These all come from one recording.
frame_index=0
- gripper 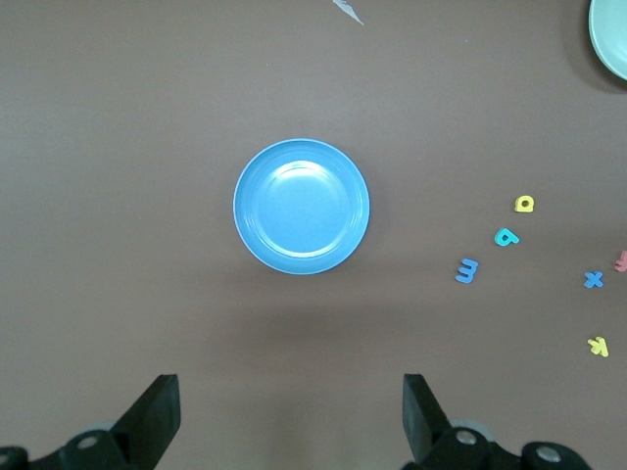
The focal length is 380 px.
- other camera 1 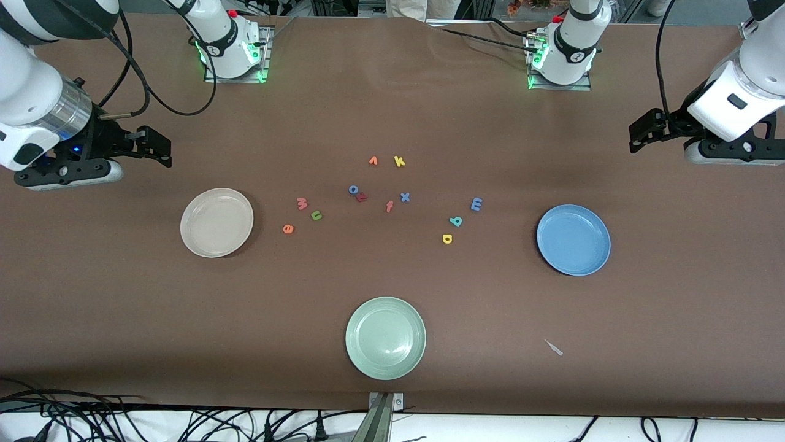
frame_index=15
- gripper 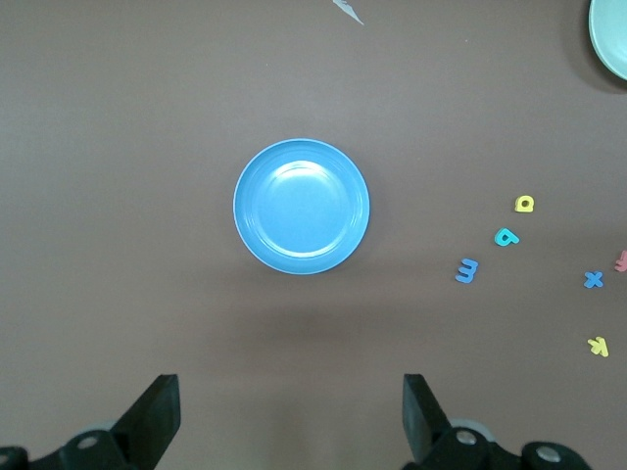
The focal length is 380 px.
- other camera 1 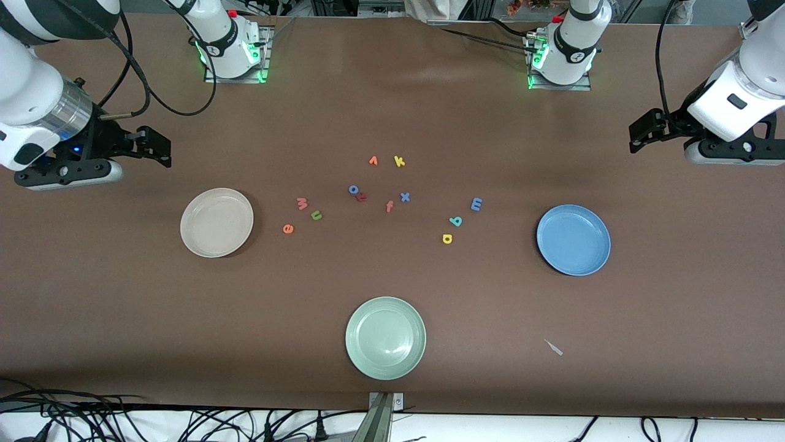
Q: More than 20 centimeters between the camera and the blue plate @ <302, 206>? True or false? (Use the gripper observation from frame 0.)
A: true
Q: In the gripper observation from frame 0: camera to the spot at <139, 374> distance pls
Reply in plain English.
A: About 62.1 centimeters.
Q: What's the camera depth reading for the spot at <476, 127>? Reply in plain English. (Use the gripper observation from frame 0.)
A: The depth is 55.2 centimeters.
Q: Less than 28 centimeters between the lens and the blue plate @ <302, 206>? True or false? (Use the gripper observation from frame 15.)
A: false
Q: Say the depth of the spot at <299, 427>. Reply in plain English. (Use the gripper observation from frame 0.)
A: Maybe 63.1 centimeters.
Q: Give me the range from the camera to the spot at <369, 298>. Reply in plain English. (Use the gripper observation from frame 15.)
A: Close to 59.5 centimeters.
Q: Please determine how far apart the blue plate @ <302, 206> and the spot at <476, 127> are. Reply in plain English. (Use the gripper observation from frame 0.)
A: Roughly 28.0 centimeters.
